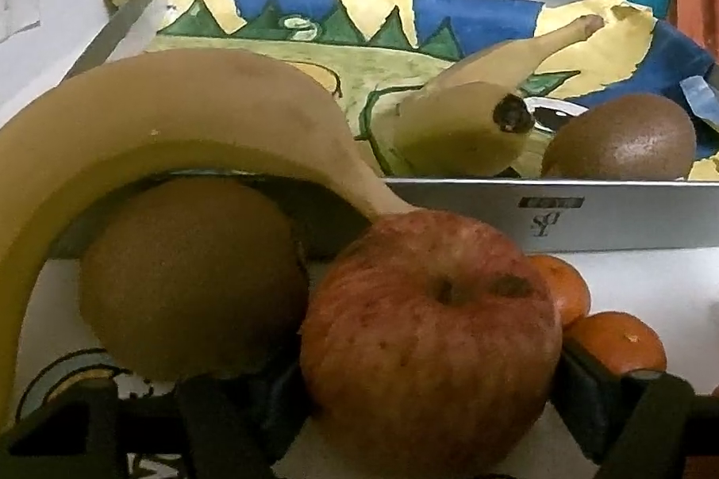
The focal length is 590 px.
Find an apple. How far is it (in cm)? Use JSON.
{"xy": [432, 334], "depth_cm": 11.4}
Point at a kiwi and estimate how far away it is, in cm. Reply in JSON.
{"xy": [194, 277], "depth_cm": 13.3}
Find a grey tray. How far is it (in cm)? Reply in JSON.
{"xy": [551, 216], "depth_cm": 20.1}
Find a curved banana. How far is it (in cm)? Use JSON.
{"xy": [123, 123], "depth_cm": 13.9}
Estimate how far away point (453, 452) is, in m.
0.114
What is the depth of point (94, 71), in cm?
14.5
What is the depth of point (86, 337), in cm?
15.5
